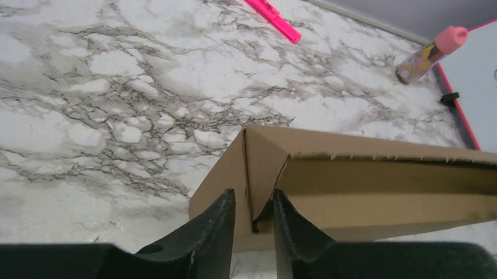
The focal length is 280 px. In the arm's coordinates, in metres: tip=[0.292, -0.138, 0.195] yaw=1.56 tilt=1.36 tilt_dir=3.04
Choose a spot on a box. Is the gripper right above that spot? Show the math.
Box: at (379, 195)
Where the gripper would land: (253, 195)
Gap right in the image ≈ 0.102 m
Gap up in the image ≈ 0.017 m
Image right, in the arm's axes = (cos(yaw), sin(yaw)) = (cos(1.56), sin(1.56)) = (0.011, 1.000)
Image up, in the arm's axes = (-sin(yaw), cos(yaw)) = (-1.000, 0.011)
Move = gap right * image right + gap up * image up = 0.102 * (0.011, 1.000) + 0.017 * (-1.000, 0.011) = (-0.016, 0.102) m
Target = tip + move = (0.292, -0.138) + (-0.016, 0.102) = (0.276, -0.036) m
Distance to move = sqrt((-0.016)^2 + 0.102^2) = 0.103 m
Lined up (within 0.02 m)? 0.103 >= 0.02, so no
